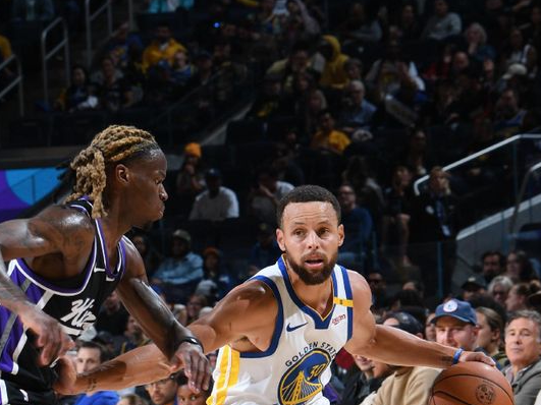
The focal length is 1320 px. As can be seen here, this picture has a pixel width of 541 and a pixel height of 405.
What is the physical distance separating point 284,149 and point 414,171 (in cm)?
161

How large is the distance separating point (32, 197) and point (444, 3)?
19.3 ft

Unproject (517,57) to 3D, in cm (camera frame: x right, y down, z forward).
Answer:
(292, -172, 1553)

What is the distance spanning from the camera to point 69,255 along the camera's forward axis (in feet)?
16.1

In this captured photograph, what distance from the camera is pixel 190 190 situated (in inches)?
578

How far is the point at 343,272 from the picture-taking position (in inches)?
235

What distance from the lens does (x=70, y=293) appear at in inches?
194

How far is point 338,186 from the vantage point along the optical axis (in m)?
14.3

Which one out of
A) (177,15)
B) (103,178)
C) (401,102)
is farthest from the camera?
(177,15)

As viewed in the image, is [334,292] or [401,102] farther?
[401,102]

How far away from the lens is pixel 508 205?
13095 millimetres

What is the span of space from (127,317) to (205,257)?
3.27 ft

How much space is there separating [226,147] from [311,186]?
32.0ft

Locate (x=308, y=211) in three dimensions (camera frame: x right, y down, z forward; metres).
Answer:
(0.16, 0.04, 5.72)

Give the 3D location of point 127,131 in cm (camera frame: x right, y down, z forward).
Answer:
(-56, -28, 519)

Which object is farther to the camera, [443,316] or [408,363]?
[443,316]

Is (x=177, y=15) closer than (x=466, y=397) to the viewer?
No

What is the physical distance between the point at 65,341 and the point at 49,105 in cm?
1497

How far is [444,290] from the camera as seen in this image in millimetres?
11934

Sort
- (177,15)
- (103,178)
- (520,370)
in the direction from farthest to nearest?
(177,15) > (520,370) > (103,178)

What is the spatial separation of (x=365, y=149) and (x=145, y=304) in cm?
970

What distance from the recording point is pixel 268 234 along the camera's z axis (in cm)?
1313

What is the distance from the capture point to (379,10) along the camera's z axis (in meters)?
17.9
